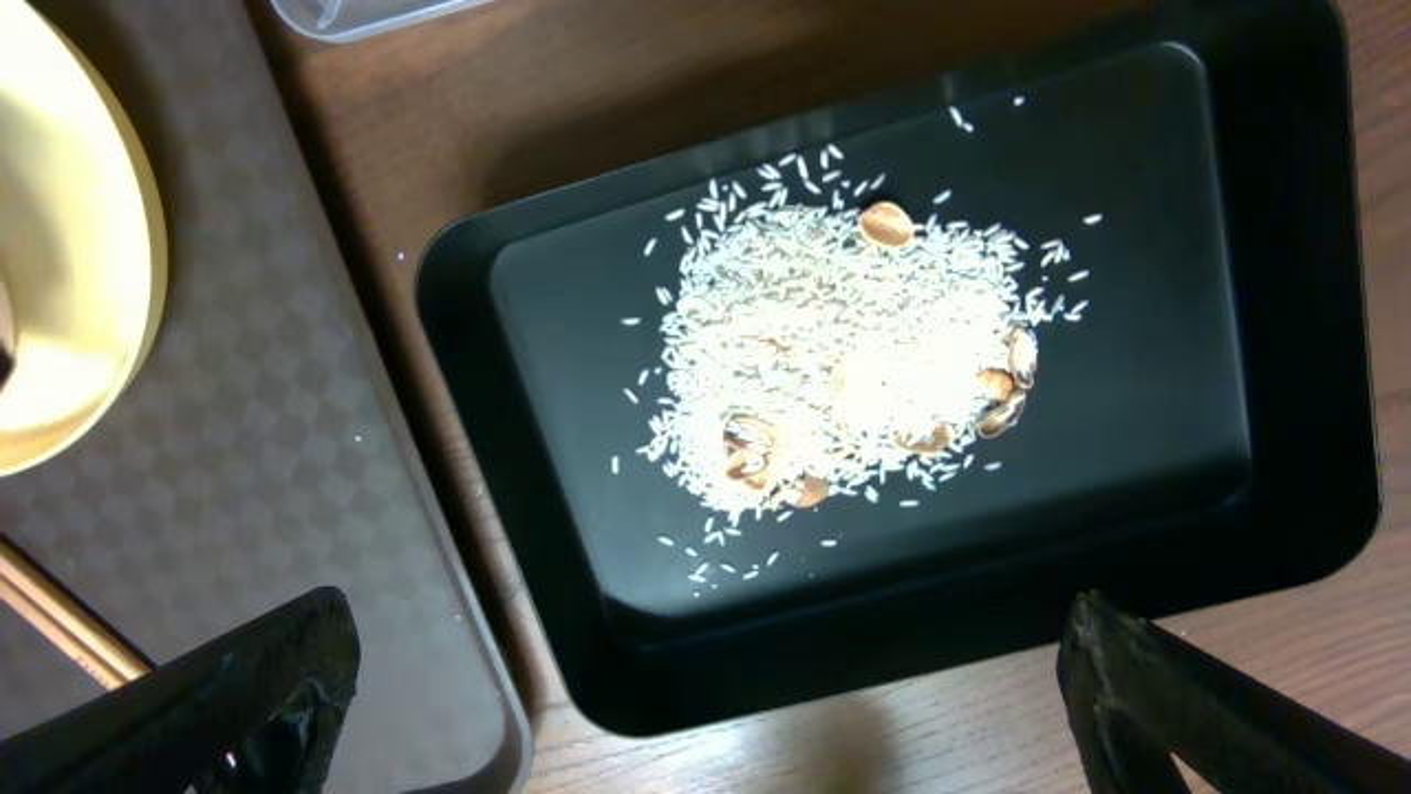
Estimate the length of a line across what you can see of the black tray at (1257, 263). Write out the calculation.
True size: about 27.0 cm
Edge pixels: (483, 471), (1360, 262)
Apparent size = sqrt((1360 - 483)^2 + (471 - 262)^2) = 902 px
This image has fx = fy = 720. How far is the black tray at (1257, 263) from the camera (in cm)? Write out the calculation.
Distance from the camera = focal length * true size / apparent size = 720 * 27.0 / 902 = 21.6 cm
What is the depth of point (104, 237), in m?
0.249
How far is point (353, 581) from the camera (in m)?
0.282
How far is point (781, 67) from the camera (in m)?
0.232
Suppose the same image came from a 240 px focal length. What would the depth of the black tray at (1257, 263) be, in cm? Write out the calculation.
Distance from the camera = focal length * true size / apparent size = 240 * 27.0 / 902 = 7.2 cm
